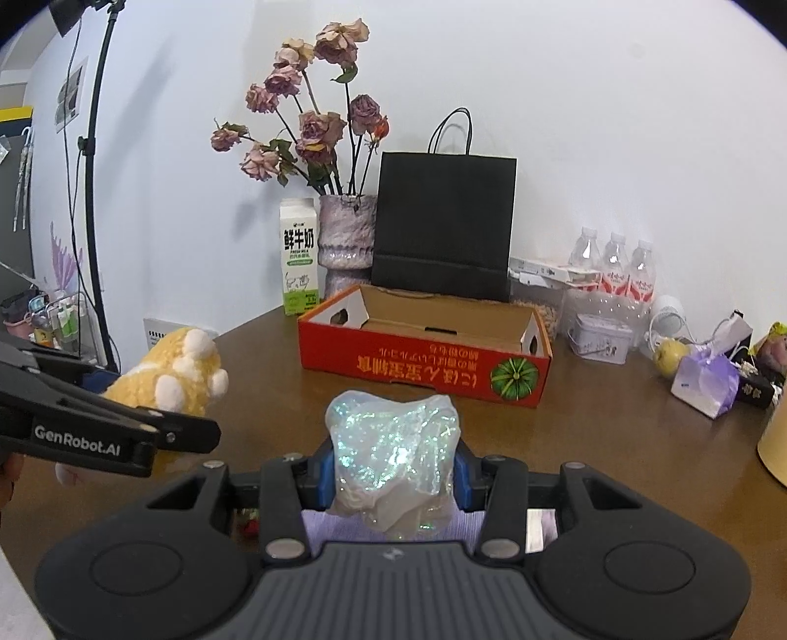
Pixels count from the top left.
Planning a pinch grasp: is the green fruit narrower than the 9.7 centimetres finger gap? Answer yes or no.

yes

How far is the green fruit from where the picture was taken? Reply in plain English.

Maybe 42.3 centimetres.

